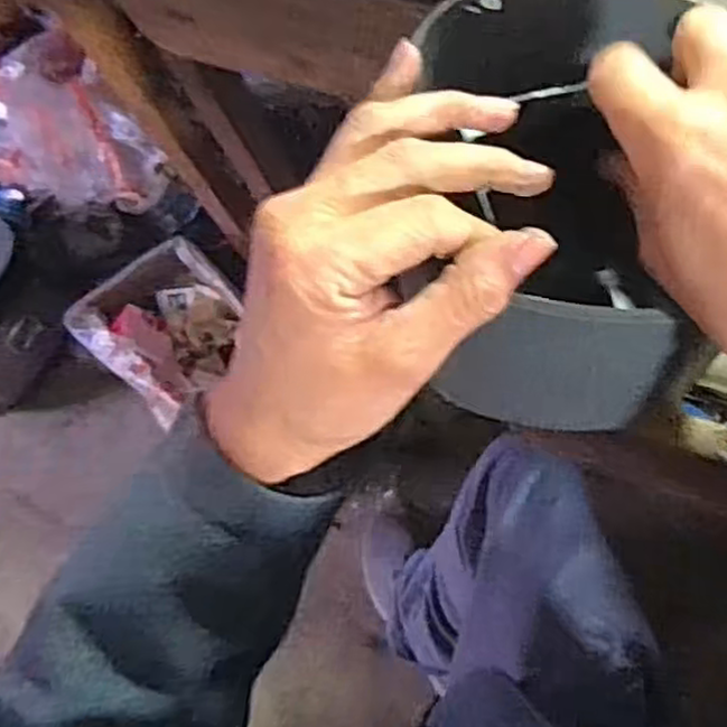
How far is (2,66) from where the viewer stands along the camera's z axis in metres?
1.270

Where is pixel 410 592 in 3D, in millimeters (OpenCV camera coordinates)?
(63, 252, 971)

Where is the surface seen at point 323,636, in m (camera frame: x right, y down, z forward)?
(-0.037, 0.329, 1.091)

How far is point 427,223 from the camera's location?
257 millimetres

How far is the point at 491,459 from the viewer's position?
0.705 m

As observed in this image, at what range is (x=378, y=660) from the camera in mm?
1115

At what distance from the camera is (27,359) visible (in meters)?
1.348

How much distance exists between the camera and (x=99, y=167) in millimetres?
1261

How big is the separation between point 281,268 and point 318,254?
0.041 ft

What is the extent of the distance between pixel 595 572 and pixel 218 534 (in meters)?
0.411

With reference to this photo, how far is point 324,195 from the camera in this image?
0.898ft

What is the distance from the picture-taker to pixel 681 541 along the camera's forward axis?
0.610 meters

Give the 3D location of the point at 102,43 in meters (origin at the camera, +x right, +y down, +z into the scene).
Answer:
(-0.268, -0.341, 0.855)

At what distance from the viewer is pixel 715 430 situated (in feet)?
1.278
